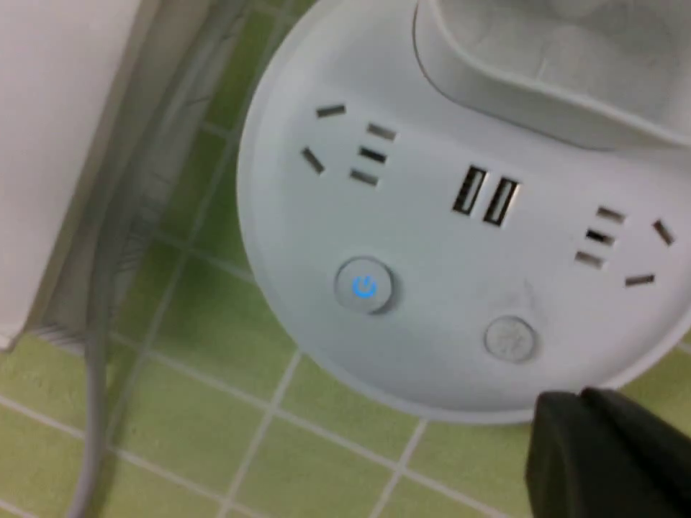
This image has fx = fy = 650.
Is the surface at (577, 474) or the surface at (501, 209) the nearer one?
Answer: surface at (577, 474)
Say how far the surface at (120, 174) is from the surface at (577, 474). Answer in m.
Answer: 0.151
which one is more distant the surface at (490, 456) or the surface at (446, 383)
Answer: surface at (490, 456)
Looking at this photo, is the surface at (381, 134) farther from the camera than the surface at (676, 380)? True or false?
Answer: False.
